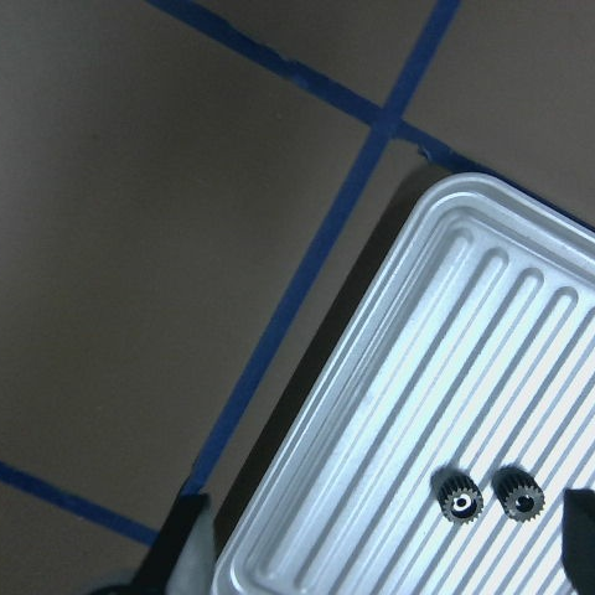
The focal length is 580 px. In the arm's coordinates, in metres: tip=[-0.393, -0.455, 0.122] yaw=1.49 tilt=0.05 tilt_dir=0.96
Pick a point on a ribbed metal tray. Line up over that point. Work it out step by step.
Ribbed metal tray: pixel (500, 334)
Spot straight below the gripper: (354, 380)
Offset right in the picture ≈ 0.073 m
Offset up in the picture ≈ 0.021 m
Picture right, in the arm's axes = (cos(yaw), sin(yaw)) = (cos(1.49), sin(1.49)) = (0.081, 0.997)
Picture up, in the arm's axes = (-sin(yaw), cos(yaw)) = (-0.997, 0.081)
Move = offset right * picture right + offset up * picture up = 0.073 * (0.081, 0.997) + 0.021 * (-0.997, 0.081) = (-0.015, 0.074) m
New position = tip + move = (-0.393, -0.455) + (-0.015, 0.074) = (-0.408, -0.381) m
Distance to move = sqrt((-0.015)^2 + 0.074^2) = 0.076 m
Lined up already (within 0.02 m)? 0.076 >= 0.02, so no
